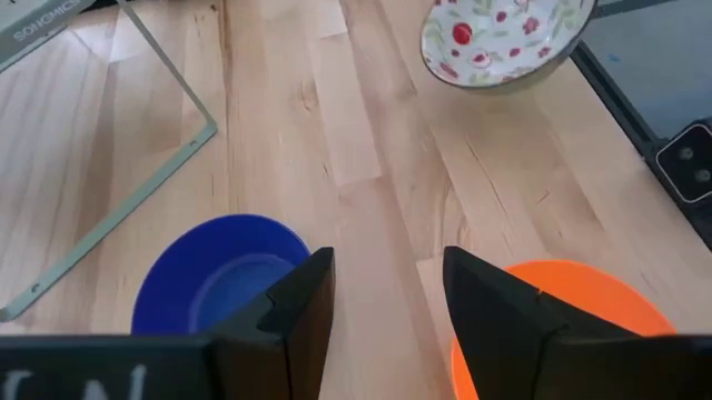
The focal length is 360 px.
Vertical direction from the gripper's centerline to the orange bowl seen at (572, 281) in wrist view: down
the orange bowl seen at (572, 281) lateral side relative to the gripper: right
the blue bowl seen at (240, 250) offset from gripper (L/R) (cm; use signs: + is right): -9.8
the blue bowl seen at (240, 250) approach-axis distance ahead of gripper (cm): 14.2
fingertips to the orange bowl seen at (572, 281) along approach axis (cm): 8.3
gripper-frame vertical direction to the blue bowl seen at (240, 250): down
